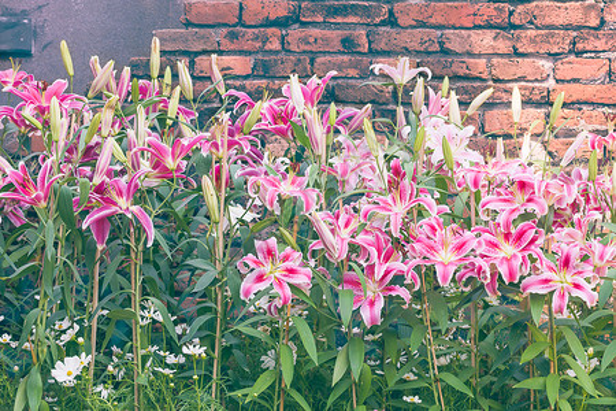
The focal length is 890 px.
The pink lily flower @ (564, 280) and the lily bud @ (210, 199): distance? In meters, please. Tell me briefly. I get 0.74m.
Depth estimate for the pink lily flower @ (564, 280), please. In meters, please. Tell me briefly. 1.81m from the camera.
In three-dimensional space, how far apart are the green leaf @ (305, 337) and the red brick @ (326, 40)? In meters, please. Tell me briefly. Approximately 1.16m.
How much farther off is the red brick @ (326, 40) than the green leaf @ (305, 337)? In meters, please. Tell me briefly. 0.86m farther.
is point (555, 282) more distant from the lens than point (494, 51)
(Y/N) N.
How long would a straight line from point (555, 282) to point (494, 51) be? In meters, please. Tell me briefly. I get 1.08m.
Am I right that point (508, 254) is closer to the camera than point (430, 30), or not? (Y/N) Y.
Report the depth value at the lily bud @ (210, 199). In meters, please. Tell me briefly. Looks like 1.87m.
